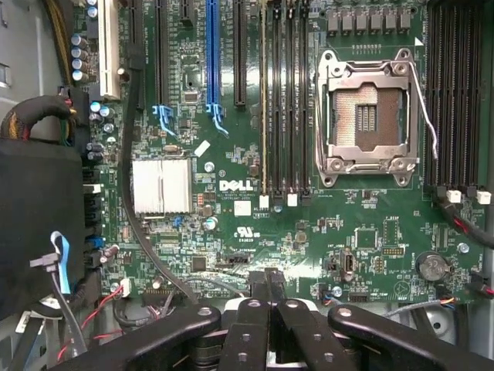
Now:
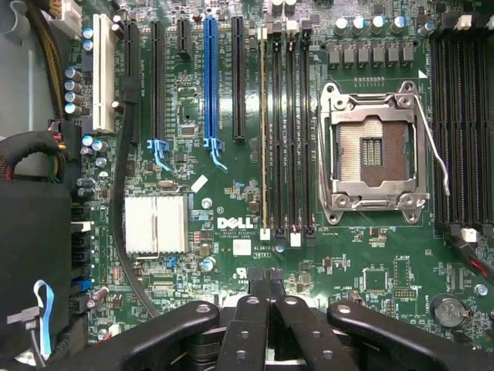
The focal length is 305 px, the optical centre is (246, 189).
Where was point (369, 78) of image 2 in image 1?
[366, 45]
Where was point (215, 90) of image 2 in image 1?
[217, 57]
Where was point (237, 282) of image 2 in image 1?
[238, 240]
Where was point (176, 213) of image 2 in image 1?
[181, 176]
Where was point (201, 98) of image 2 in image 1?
[204, 65]
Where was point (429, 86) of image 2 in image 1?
[424, 54]
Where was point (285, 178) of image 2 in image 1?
[284, 143]
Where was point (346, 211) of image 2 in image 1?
[341, 174]
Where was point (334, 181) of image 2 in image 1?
[330, 145]
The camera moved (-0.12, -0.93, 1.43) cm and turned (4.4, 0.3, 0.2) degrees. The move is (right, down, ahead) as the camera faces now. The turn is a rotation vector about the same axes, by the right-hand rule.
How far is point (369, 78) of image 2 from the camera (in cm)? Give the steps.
Match in image 1: (366, 45)
Lens distortion: small
Corrected for the turn = (366, 45) rotated by (-4.4, -0.3, -0.2) degrees = (360, 73)
Disparity in x = 360 - 369 = -9 px, too small to triangulate
Depth ≈ 22.1 cm
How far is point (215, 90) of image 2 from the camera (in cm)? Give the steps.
Match in image 1: (217, 57)
Lens distortion: small
Corrected for the turn = (217, 57) rotated by (-4.4, -0.3, -0.2) degrees = (216, 84)
Disparity in y = 84 - 90 = -6 px, too small to triangulate
Depth ≈ 22.0 cm
